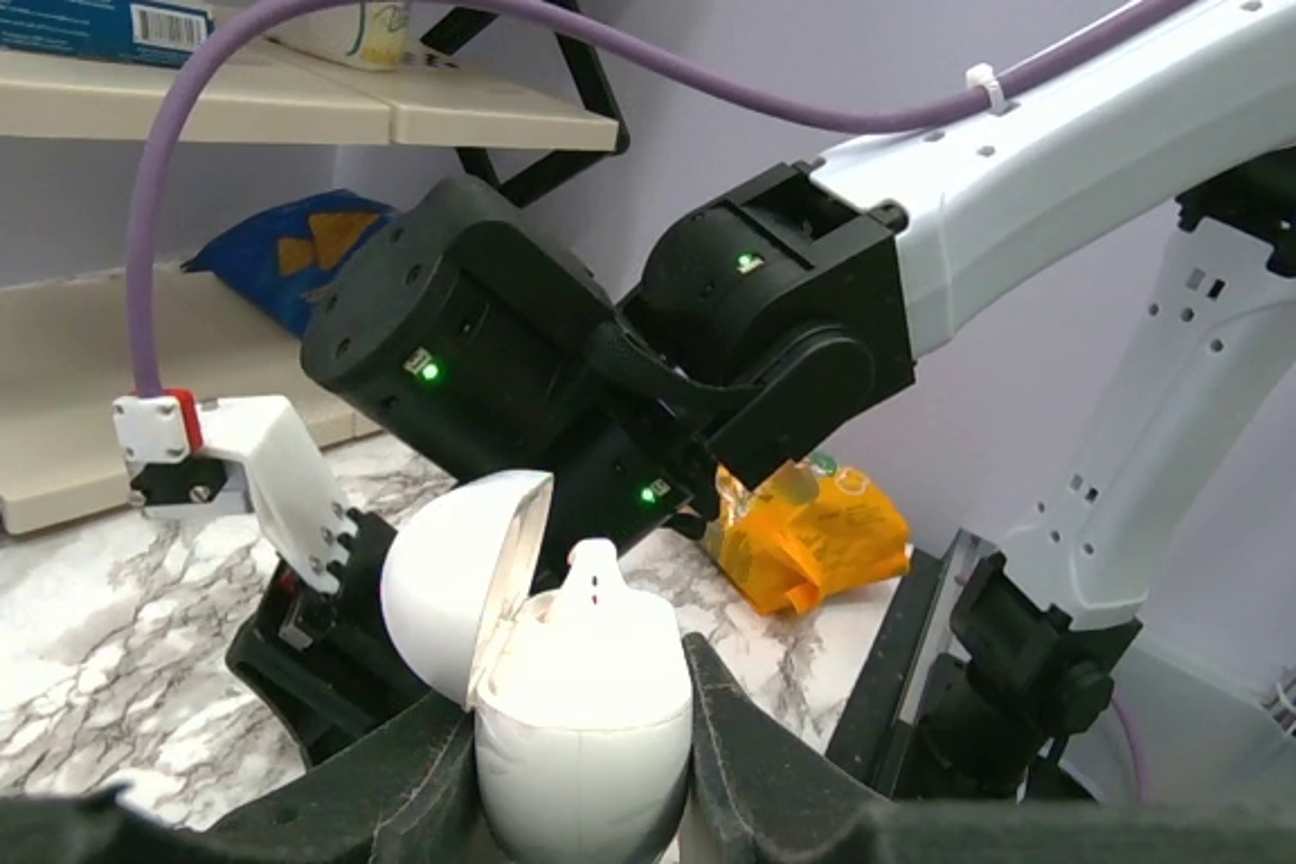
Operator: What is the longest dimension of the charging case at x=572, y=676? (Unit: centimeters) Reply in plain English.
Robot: around 5.3 centimetres
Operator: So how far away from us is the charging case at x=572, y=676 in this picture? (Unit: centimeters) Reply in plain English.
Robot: About 9.5 centimetres from the camera.
